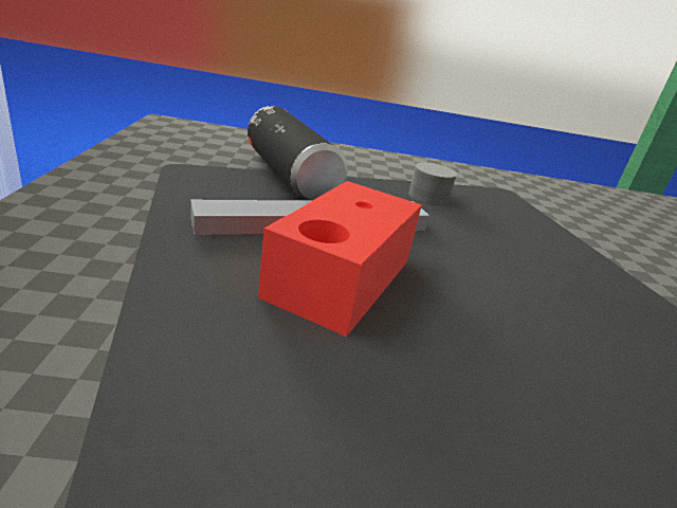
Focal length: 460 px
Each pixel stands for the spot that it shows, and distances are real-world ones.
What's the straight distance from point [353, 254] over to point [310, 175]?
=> 16 cm
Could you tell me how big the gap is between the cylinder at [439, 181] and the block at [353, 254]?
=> 13 cm
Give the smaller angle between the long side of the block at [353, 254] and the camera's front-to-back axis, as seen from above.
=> 21°
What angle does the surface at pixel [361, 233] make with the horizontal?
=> 0°
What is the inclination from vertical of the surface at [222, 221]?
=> 2°
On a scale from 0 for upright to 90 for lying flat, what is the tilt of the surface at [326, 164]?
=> 0°
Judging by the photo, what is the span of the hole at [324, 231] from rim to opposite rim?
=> 3 cm
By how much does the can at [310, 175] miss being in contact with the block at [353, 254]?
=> 6 cm
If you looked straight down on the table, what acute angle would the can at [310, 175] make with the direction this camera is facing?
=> 31°
